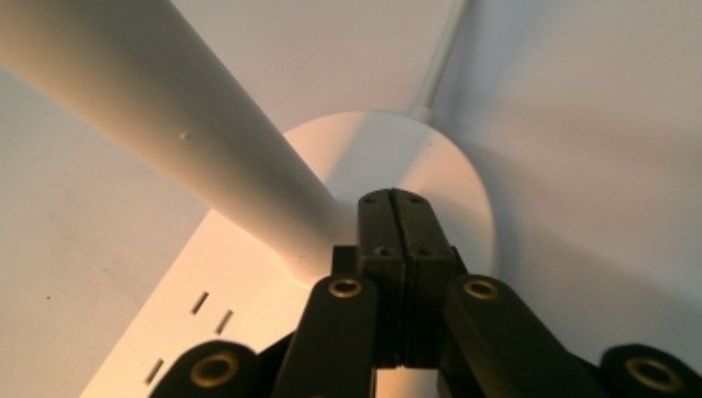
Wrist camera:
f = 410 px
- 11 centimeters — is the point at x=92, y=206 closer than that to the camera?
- no
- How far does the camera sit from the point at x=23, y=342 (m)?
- 0.19 meters
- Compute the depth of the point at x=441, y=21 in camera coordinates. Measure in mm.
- 187 millimeters
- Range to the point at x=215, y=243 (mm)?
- 137 millimeters
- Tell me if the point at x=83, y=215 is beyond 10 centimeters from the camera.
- yes
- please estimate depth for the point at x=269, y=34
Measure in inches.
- 9 inches
